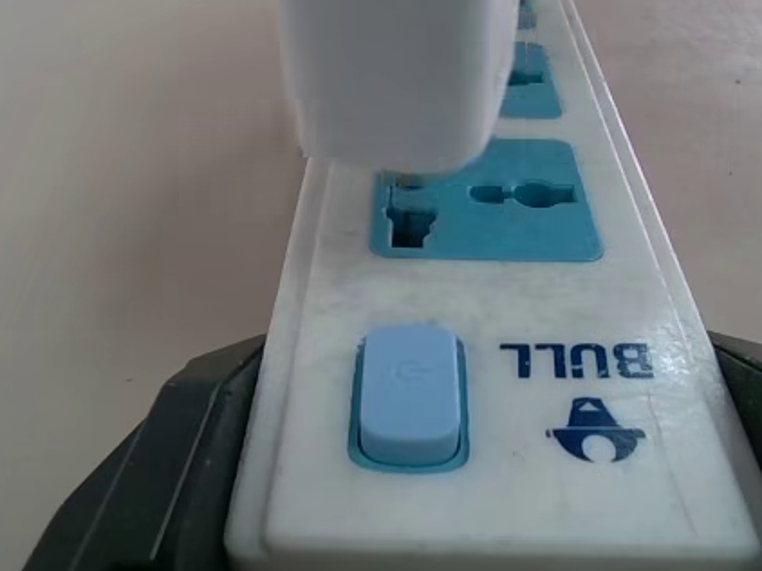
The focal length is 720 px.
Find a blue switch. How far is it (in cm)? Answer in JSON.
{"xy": [407, 402], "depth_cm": 7.8}
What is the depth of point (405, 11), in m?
0.067
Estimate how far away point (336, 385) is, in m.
0.082
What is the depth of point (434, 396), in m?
0.079
